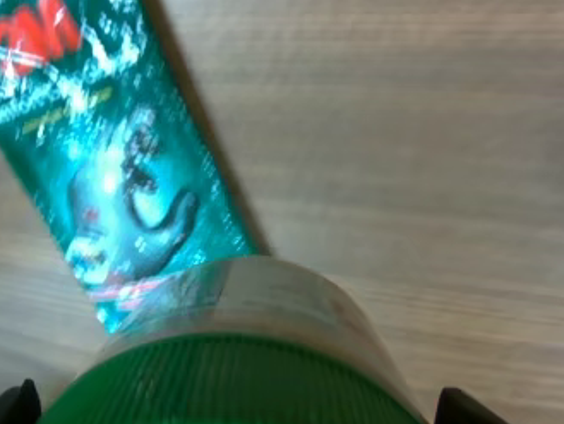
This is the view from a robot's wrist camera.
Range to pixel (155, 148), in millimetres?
295 mm
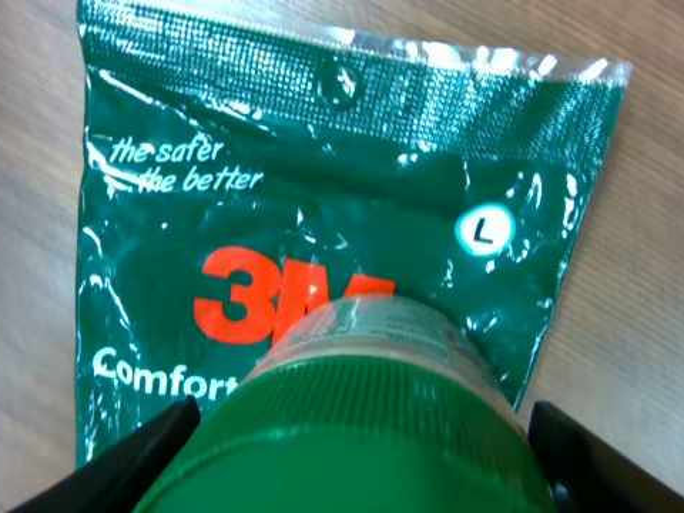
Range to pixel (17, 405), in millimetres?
170 mm
